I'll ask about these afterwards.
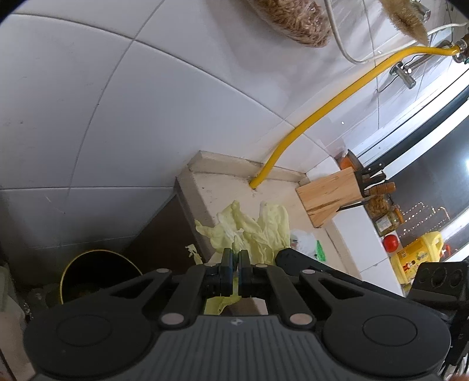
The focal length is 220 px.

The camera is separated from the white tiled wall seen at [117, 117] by 23cm.
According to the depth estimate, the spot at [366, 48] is 27cm from the camera.
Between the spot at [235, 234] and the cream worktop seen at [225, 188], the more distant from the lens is the cream worktop seen at [225, 188].
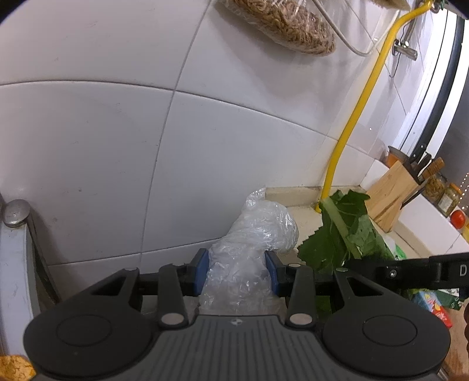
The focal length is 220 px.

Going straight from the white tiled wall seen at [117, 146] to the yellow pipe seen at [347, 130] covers 46cm.
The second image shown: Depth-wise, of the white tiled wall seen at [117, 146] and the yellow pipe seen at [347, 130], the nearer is the white tiled wall.
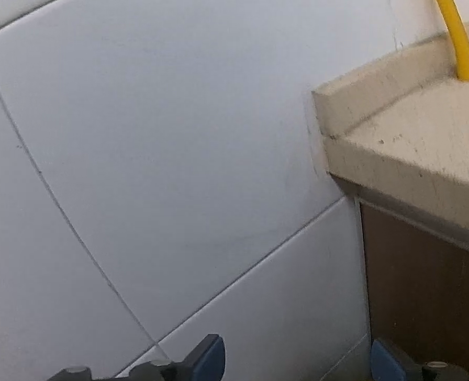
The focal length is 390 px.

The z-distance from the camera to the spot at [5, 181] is 19cm.
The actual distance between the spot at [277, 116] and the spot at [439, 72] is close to 21cm.
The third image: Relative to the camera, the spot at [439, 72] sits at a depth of 36cm.
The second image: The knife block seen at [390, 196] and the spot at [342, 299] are 70cm apart.
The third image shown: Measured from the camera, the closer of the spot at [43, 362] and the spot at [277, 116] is the spot at [43, 362].
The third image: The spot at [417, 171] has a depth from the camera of 25cm.
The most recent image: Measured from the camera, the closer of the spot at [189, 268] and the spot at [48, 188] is the spot at [48, 188].
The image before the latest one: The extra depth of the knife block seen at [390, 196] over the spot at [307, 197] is 8cm.
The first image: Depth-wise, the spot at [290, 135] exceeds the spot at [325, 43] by 26cm.
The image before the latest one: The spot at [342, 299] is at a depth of 7cm.
